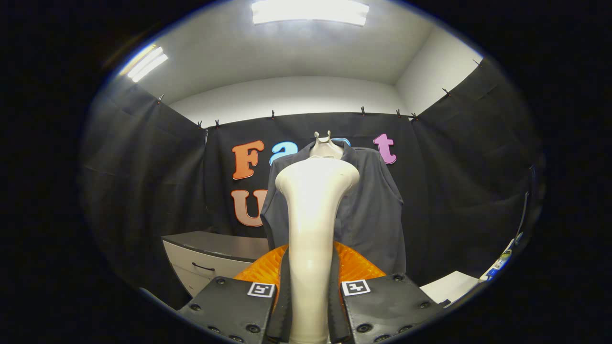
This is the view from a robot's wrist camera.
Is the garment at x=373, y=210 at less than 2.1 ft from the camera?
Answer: Yes.
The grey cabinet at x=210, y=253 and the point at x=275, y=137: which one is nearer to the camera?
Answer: grey cabinet at x=210, y=253
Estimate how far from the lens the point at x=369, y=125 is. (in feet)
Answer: 4.2
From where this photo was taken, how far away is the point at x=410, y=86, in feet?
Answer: 5.8
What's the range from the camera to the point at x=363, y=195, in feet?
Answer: 1.6
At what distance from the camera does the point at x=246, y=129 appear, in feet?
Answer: 4.3
